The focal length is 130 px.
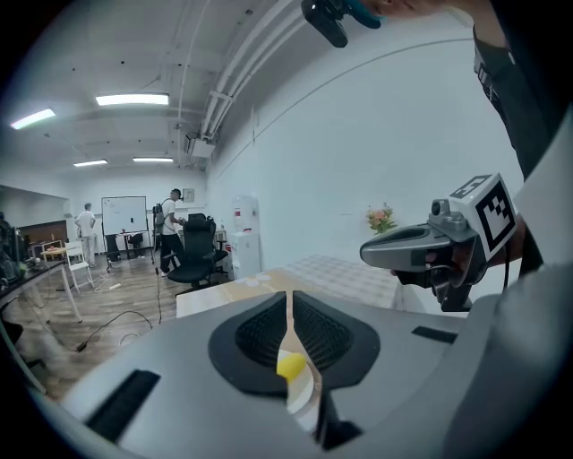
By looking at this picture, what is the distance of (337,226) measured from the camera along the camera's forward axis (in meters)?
0.866

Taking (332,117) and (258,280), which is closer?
(258,280)

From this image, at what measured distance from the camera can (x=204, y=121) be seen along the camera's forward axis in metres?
1.643

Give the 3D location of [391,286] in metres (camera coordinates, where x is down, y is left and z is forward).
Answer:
(0.250, -0.443, 0.467)

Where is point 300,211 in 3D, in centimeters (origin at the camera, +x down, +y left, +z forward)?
(-13.8, -10.3, 109.6)

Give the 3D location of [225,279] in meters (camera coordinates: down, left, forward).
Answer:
(0.905, 1.101, 2.175)

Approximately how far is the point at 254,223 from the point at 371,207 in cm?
132.9

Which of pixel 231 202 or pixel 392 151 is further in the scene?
pixel 231 202

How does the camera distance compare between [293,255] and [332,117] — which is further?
[293,255]

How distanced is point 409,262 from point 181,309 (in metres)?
0.687

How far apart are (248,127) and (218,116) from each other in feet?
1.789

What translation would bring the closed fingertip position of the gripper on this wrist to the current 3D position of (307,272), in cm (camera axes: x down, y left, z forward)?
(20.2, -10.6, 64.6)

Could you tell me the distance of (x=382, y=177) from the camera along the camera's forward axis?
24.86 inches

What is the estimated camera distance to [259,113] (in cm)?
143.3

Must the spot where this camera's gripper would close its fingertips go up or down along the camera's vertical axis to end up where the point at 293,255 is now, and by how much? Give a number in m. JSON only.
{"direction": "down", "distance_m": 0.190}

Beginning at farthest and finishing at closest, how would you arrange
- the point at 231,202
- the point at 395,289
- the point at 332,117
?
the point at 231,202 → the point at 332,117 → the point at 395,289

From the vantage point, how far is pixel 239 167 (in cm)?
192.5

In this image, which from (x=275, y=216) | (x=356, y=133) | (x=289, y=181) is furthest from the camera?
(x=275, y=216)

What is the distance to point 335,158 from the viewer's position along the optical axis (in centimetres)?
82.8

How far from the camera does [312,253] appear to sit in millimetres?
1036

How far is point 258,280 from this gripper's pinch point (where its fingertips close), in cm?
65.1

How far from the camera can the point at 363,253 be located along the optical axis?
0.154 metres

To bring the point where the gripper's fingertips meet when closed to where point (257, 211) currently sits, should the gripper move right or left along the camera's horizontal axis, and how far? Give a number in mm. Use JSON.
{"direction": "left", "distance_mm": 374}

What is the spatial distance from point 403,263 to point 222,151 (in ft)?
10.819

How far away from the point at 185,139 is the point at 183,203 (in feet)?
7.233

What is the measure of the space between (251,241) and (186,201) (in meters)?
3.974

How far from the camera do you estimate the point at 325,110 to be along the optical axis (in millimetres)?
819
